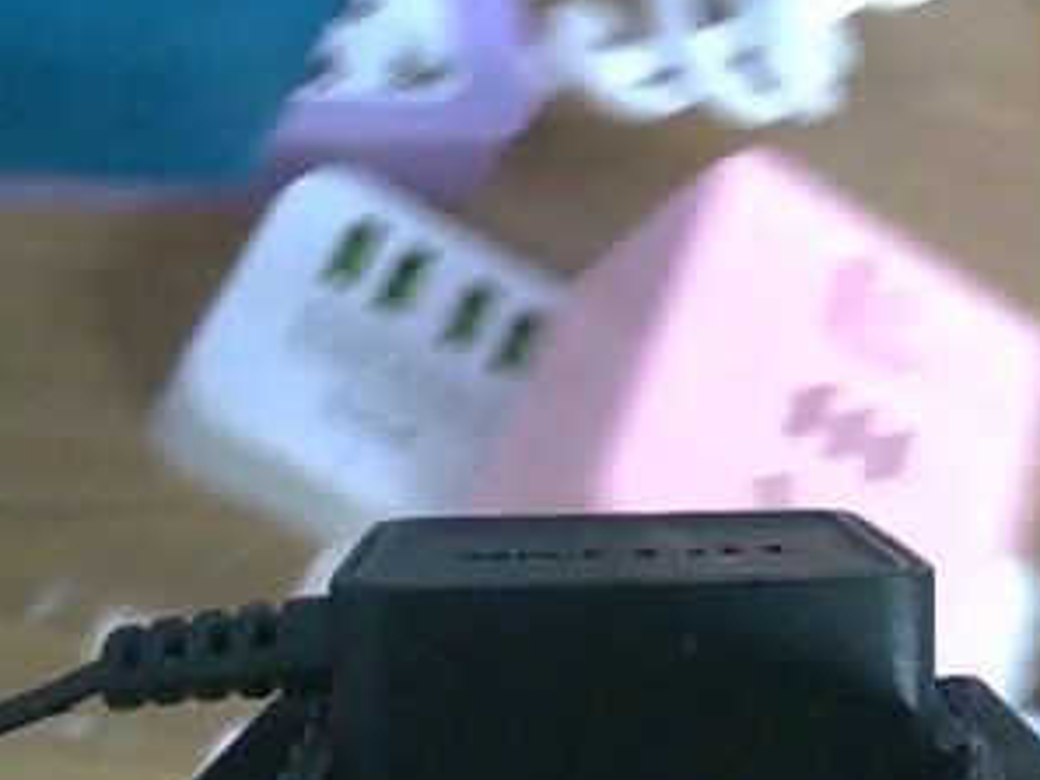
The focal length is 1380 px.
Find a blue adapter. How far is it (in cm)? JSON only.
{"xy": [82, 8], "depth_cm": 16.4}
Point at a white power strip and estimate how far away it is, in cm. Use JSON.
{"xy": [334, 334], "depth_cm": 21.6}
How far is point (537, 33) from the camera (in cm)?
29.0
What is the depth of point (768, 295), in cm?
18.0
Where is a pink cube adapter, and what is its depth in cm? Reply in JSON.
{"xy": [782, 393], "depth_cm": 17.6}
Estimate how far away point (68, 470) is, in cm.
22.1
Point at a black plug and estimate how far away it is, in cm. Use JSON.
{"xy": [635, 708], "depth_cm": 7.6}
